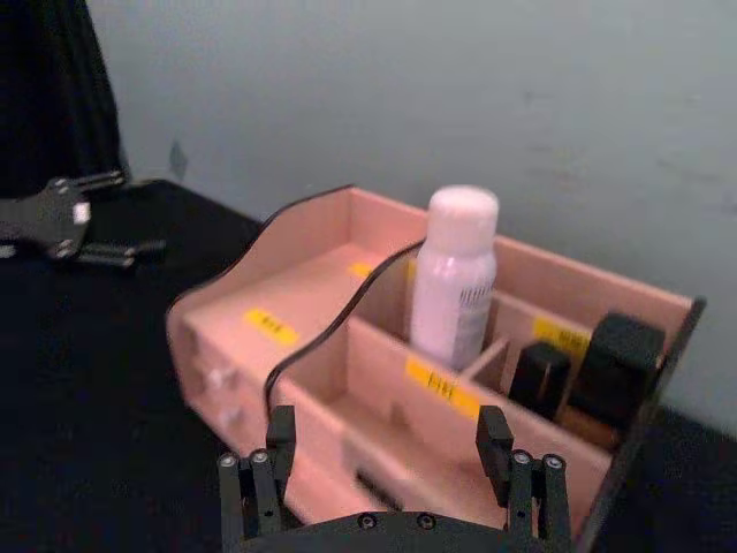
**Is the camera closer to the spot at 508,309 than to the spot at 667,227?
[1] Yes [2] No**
1

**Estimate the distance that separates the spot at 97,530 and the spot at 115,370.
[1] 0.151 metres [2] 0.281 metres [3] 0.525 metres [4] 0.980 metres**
1

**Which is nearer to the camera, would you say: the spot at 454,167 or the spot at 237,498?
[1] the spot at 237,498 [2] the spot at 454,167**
1

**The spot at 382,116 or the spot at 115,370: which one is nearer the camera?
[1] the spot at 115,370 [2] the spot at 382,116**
1

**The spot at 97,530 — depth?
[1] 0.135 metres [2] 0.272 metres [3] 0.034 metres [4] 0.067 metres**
2

